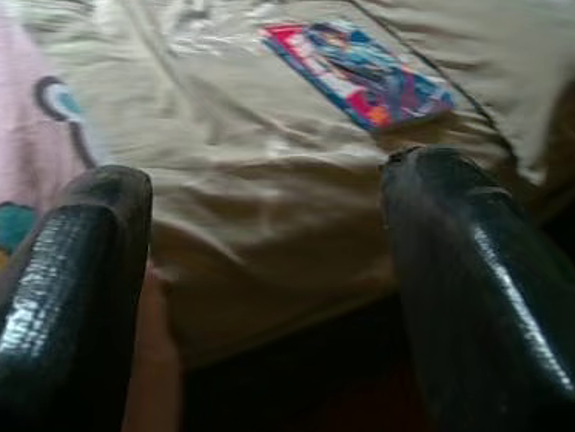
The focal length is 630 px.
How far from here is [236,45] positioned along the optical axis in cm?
74.4

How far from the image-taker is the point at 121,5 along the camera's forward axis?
2.359 feet

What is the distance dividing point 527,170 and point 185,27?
0.45m

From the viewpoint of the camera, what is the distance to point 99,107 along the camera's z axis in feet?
1.87

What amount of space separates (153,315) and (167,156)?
0.14 metres

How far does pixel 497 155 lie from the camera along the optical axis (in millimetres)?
763

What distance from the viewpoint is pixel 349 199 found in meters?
0.65

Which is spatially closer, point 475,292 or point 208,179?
point 475,292

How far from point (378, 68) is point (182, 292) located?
412mm

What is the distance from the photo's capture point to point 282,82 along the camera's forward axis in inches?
28.13

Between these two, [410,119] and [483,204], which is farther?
[410,119]

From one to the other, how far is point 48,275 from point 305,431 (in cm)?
90.6

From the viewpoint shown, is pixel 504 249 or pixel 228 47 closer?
pixel 504 249

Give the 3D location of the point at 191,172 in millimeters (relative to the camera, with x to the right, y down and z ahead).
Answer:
(-89, -40, 561)

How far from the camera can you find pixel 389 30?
0.88 m

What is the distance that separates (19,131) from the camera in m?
0.51

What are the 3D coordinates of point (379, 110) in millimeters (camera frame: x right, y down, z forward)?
(106, -124, 725)

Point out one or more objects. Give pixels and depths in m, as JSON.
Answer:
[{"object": "beige sheet", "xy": [199, 64], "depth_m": 0.684}, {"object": "small colourful packet", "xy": [361, 76], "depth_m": 0.766}]
